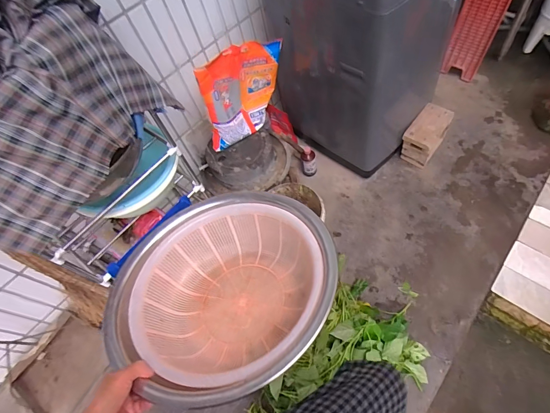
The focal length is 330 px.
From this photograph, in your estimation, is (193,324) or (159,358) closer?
(159,358)

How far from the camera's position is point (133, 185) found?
0.946 meters

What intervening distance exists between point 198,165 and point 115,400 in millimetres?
1127

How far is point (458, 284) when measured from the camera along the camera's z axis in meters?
1.172

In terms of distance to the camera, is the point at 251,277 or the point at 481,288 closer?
the point at 251,277

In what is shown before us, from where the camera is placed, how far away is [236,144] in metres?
1.371

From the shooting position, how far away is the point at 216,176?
4.547ft

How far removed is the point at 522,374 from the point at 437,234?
597 millimetres

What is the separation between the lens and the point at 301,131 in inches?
62.20

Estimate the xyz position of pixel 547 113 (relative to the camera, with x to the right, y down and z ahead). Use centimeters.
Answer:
(121.9, -41.7, 135.4)

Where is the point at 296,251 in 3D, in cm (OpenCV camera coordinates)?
(4.3, 8.7, 63.5)

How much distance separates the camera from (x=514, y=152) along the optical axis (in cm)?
136.2

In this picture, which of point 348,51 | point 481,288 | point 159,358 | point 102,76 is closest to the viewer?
point 159,358

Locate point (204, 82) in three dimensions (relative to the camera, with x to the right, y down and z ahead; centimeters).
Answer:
(-23.3, -41.9, 113.1)

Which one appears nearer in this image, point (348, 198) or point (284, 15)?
point (284, 15)

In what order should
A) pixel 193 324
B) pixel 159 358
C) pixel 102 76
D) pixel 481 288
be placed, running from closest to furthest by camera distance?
pixel 159 358
pixel 193 324
pixel 102 76
pixel 481 288

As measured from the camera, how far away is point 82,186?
670mm

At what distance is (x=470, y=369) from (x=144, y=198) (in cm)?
131.4

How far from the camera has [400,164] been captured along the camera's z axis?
1473 millimetres

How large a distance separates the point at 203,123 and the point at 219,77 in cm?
28.6

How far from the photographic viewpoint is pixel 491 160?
4.488ft

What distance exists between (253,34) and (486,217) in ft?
3.976

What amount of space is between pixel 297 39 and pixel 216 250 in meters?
0.851
